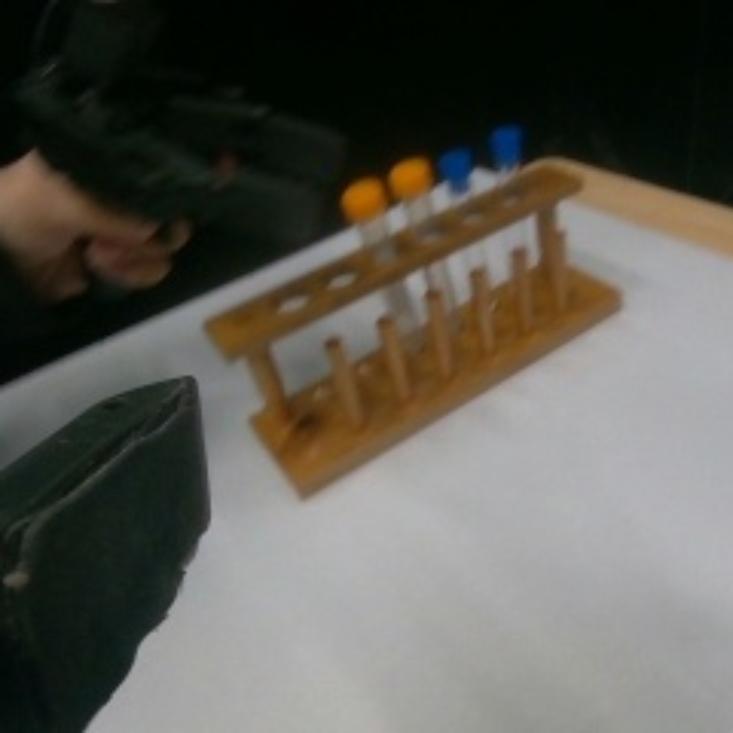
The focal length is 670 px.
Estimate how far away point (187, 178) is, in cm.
27.3
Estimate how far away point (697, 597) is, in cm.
27.8
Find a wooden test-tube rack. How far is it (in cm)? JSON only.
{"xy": [328, 423], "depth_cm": 37.2}
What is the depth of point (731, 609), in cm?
27.2
